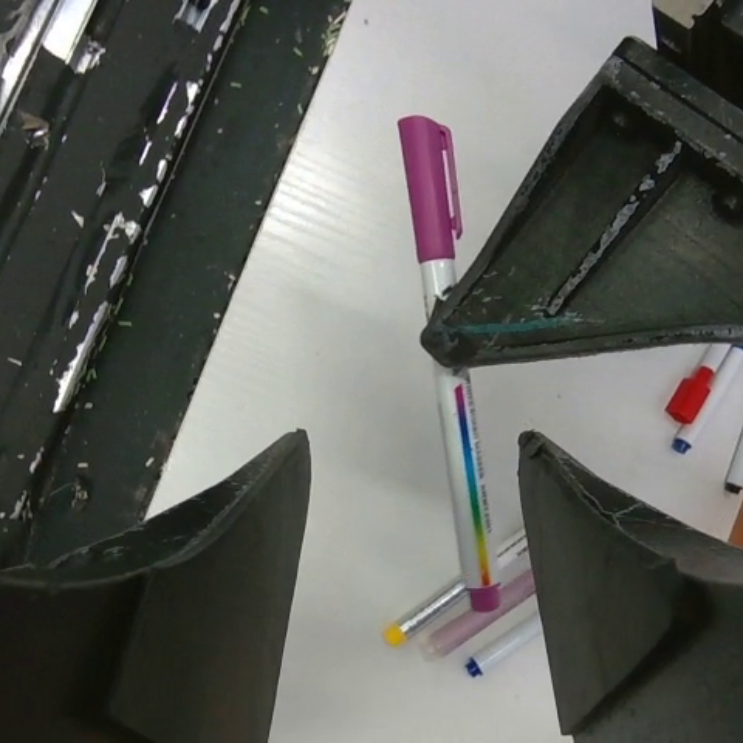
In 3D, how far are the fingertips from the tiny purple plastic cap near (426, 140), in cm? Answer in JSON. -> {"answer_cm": 8.3}
